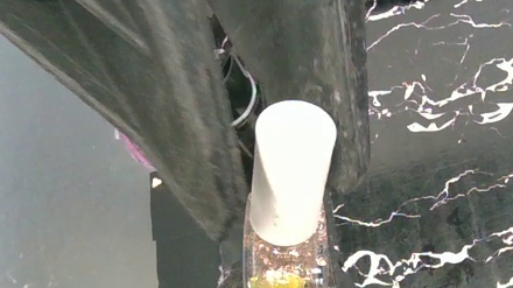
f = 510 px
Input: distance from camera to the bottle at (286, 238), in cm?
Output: 11.4 centimetres
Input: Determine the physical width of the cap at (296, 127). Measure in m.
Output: 0.015 metres
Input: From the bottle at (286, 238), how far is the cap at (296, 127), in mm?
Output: 28 millimetres
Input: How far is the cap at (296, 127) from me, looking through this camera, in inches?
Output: 3.8 inches
